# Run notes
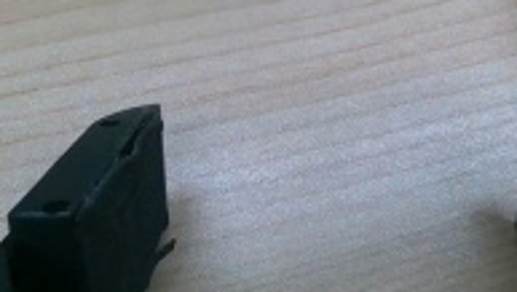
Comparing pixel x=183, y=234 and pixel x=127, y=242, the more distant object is pixel x=183, y=234.
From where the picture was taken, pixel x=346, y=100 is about 12 centimetres away.
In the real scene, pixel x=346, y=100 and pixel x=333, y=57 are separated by 1 centimetre, point to point.
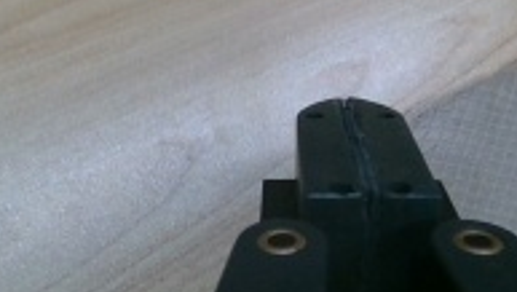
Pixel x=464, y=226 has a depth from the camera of 8 centimetres.
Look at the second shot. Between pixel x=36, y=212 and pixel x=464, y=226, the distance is 9 centimetres.
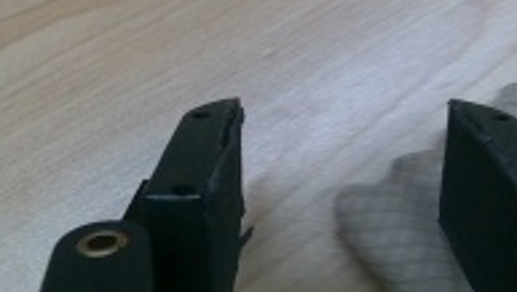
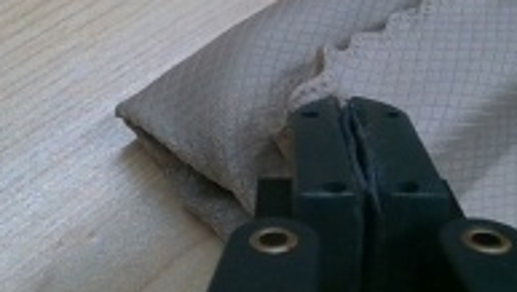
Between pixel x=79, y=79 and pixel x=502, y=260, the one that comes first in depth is pixel x=502, y=260.
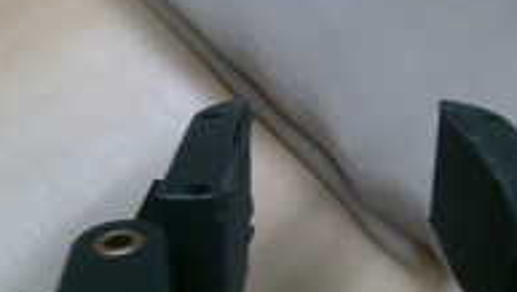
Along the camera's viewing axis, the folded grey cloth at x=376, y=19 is 16 centimetres out.
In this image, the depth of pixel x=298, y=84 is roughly 15 centimetres.
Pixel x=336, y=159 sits 14 centimetres from the camera.
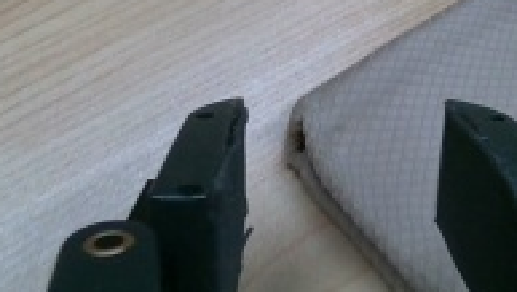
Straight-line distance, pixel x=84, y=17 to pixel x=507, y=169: 12 centimetres.
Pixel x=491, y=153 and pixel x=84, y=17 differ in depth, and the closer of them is pixel x=491, y=153.
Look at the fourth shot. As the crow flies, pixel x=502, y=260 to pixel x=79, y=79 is 11 centimetres.
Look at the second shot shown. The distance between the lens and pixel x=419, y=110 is 15 centimetres.
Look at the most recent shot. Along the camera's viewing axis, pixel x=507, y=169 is 8 centimetres out.
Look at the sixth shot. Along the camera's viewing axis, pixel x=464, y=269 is 9 centimetres out.
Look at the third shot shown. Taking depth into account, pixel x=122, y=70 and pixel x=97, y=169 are 2 centimetres apart.
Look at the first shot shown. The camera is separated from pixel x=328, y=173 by 11 centimetres.
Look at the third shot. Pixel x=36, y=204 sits 12 centimetres from the camera.
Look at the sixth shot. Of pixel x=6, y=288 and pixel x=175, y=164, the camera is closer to pixel x=175, y=164.
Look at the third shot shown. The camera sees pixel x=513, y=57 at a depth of 12 centimetres.
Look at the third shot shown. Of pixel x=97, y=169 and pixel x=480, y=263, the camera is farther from pixel x=97, y=169.
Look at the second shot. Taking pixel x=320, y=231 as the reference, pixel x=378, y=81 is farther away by 7 centimetres.
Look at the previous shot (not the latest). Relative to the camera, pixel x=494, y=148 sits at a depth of 8 centimetres.
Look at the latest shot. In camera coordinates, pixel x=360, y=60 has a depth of 16 centimetres.
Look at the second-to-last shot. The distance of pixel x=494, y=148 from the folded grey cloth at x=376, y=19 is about 9 centimetres.
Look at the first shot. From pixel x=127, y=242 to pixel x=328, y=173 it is 5 centimetres.
